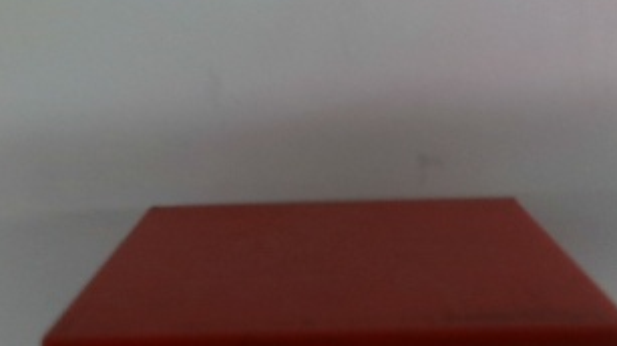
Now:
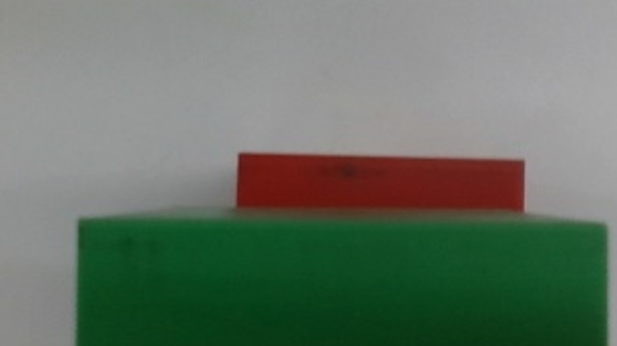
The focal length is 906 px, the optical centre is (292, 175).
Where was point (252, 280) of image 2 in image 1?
moved
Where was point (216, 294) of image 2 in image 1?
moved
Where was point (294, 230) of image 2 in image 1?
moved
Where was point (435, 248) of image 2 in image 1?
moved
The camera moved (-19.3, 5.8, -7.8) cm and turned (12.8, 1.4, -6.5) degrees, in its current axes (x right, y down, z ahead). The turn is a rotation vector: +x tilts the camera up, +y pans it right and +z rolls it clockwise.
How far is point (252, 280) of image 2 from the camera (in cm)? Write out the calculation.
Same point in image 1: it moved, so can't triangulate
Estimated depth ≈ 8.3 cm
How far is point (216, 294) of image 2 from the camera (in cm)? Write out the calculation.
Same point in image 1: it moved, so can't triangulate
Estimated depth ≈ 8.3 cm
